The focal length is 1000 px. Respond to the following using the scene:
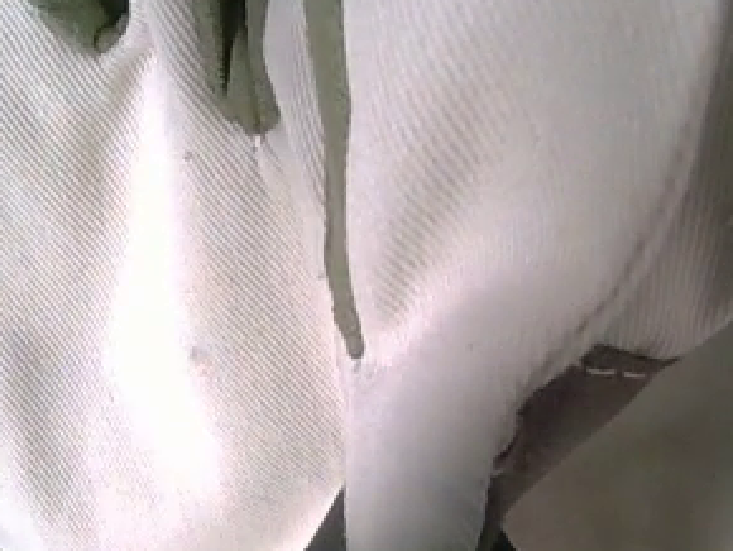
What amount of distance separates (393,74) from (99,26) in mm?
65

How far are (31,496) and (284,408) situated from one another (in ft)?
0.16

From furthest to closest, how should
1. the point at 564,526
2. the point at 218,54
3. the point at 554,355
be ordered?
the point at 564,526 → the point at 218,54 → the point at 554,355

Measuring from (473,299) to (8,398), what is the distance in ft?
0.33

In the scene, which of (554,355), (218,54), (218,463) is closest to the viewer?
(554,355)

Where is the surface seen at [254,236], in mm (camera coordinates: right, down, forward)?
(-14, -5, 125)

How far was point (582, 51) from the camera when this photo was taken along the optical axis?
61 millimetres

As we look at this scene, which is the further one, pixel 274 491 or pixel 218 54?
pixel 274 491

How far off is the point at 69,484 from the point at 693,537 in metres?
0.11

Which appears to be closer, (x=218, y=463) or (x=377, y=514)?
(x=377, y=514)

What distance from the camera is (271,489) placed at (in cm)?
14.5

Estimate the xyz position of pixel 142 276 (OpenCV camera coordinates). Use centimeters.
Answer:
(-3.0, 0.0, 13.5)

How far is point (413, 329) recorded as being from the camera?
3.10 inches

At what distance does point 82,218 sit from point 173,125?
0.02m

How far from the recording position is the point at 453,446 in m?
0.07

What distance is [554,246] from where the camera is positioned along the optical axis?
6.7 centimetres

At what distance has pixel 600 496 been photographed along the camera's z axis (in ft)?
0.56

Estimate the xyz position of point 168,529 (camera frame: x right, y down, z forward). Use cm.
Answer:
(-3.1, 4.0, 15.5)

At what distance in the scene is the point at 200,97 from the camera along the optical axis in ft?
0.39

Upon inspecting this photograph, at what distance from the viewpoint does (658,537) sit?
17.2 centimetres

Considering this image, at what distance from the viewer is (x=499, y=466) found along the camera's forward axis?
76mm
